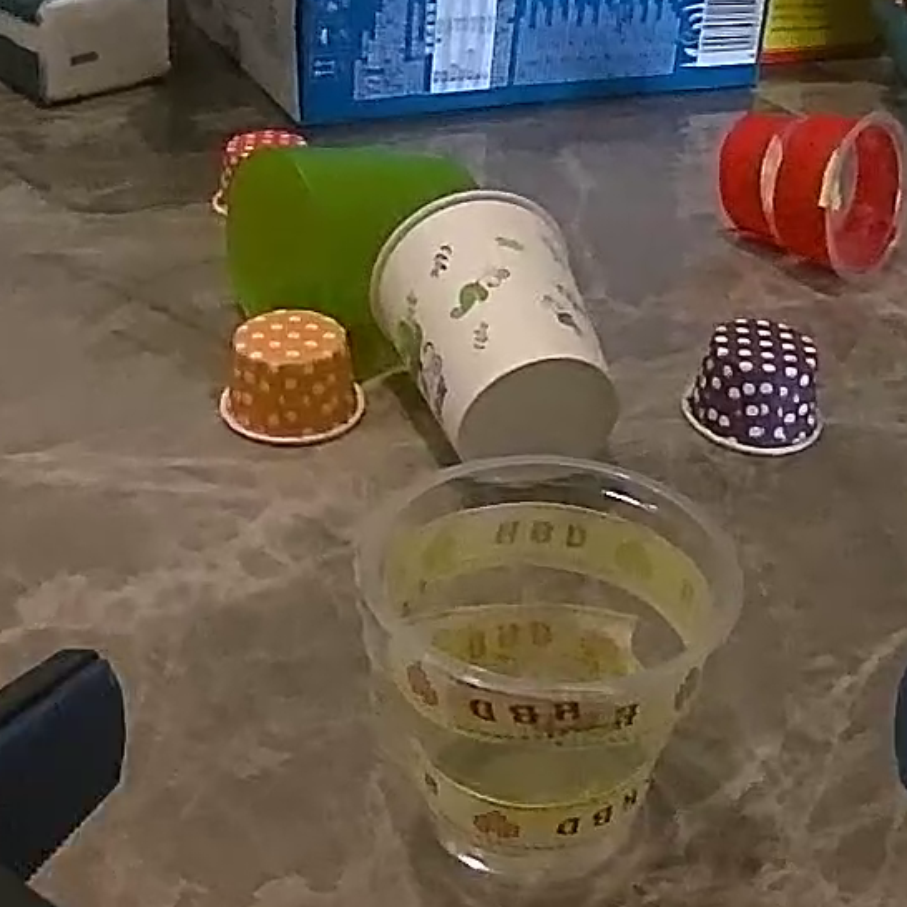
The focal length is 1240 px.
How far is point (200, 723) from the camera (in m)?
0.302
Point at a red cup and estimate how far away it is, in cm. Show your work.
Pixel: (834, 195)
Edges: (836, 115), (836, 273)
Apparent size = 273 - 115 = 158 px
Real size ≈ 7.0 cm
Distance from the camera = focal length * real size / apparent size = 1240 * 7.0 / 158 = 54.9 cm
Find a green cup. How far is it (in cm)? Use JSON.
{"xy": [318, 216], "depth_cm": 42.3}
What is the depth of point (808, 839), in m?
0.281
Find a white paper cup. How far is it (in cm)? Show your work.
Pixel: (474, 291)
Edges: (408, 364), (584, 305)
Apparent size = sqrt((584 - 408)^2 + (364 - 305)^2) = 186 px
Real size ≈ 5.9 cm
Distance from the camera = focal length * real size / apparent size = 1240 * 5.9 / 186 = 39.3 cm
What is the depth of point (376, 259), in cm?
42.6
